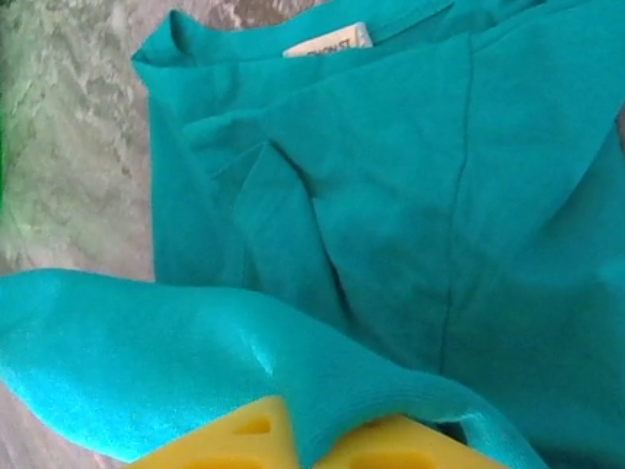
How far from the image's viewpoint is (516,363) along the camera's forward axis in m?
0.177

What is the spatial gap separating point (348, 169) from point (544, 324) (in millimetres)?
85

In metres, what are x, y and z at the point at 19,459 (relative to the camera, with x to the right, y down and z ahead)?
(-0.247, 0.190, 0.478)

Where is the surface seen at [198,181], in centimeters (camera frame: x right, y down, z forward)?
(-5.5, -2.6, 27.4)

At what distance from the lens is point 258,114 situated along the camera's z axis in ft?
0.778

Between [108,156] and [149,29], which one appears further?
[108,156]

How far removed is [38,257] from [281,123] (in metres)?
0.283

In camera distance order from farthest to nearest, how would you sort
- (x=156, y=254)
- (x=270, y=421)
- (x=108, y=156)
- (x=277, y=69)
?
(x=108, y=156), (x=156, y=254), (x=277, y=69), (x=270, y=421)

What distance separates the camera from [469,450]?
2.88 inches

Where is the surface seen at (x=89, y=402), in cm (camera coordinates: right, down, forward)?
(-6.4, 4.9, 16.4)

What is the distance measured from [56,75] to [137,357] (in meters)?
0.302

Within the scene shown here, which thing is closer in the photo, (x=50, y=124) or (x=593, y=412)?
(x=593, y=412)

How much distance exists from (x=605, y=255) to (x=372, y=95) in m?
0.090

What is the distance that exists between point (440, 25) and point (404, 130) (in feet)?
0.120

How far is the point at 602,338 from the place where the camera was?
0.160 meters

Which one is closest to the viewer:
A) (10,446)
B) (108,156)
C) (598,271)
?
(598,271)

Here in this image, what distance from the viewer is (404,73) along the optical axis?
189 mm

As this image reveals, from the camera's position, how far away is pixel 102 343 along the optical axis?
0.165 metres

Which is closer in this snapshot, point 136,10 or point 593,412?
point 593,412

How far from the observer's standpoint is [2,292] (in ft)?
0.696

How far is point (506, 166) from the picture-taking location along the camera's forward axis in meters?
0.171

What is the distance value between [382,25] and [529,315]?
0.366 feet

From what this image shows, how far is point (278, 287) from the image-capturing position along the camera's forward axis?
0.758 feet
